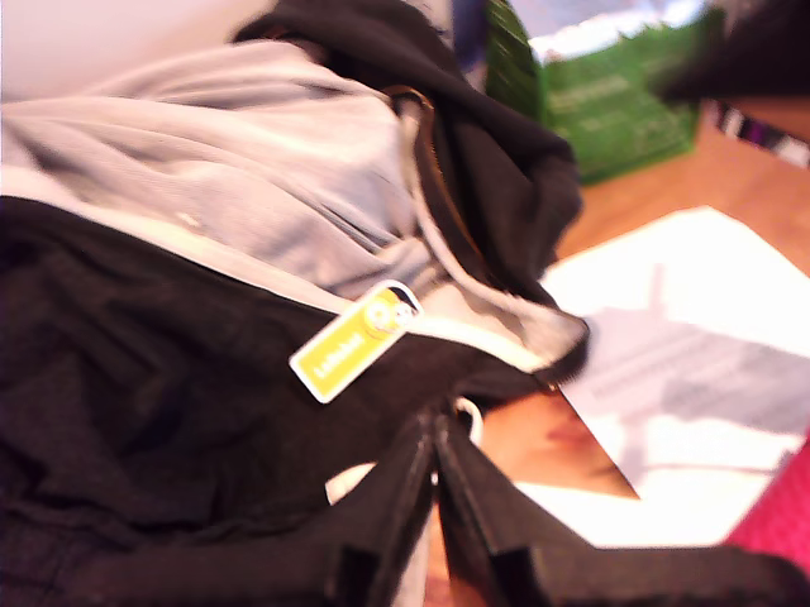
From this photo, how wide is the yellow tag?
roughly 3.9 centimetres
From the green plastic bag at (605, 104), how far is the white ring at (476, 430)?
roughly 28.9 centimetres
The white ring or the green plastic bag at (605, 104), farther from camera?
the green plastic bag
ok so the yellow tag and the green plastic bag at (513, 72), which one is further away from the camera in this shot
the green plastic bag
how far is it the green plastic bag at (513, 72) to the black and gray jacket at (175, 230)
roughly 29.4 centimetres
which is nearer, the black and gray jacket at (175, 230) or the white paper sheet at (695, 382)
the black and gray jacket
